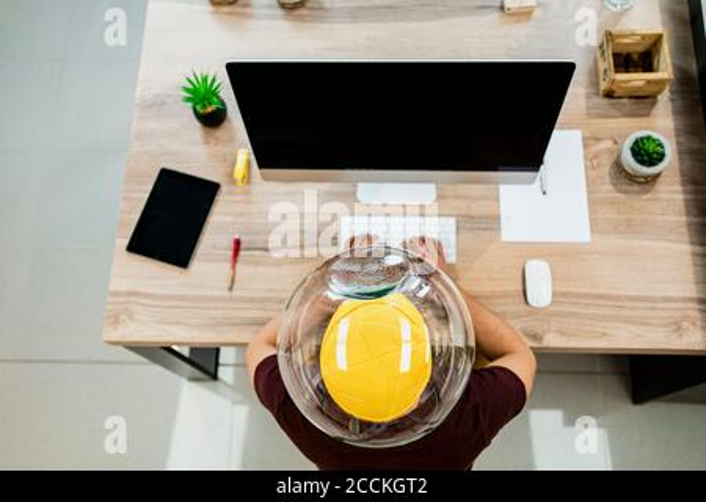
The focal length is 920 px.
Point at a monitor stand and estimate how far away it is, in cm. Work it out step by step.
Location: (396, 193)
Edge pixels: (358, 193), (435, 193)
Size in the image = 435 - 358 = 77 px
Real size ~ 18.4 cm
Depth = focal length * real size / size in the image = 920 * 18.4 / 77 = 219.8 cm
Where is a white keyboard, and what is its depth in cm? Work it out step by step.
Location: (402, 229)
Edge pixels: (339, 225), (455, 234)
Size in the image = sqrt((455 - 339)**2 + (234 - 225)**2) = 116 px
Real size ~ 27.8 cm
Depth = focal length * real size / size in the image = 920 * 27.8 / 116 = 220.5 cm
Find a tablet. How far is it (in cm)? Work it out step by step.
Location: (173, 217)
Edge pixels: (152, 258), (195, 176)
Size in the image = sqrt((195 - 152)**2 + (258 - 176)**2) = 93 px
Real size ~ 22.2 cm
Depth = focal length * real size / size in the image = 920 * 22.2 / 93 = 219.6 cm
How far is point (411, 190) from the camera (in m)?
2.212
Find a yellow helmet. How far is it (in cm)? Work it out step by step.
Location: (377, 358)
Edge pixels: (371, 421), (383, 297)
Size in the image = sqrt((383 - 371)**2 + (421 - 297)**2) = 125 px
Real size ~ 23.3 cm
Depth = focal length * real size / size in the image = 920 * 23.3 / 125 = 171.5 cm
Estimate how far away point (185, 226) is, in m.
2.222
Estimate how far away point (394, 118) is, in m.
1.973
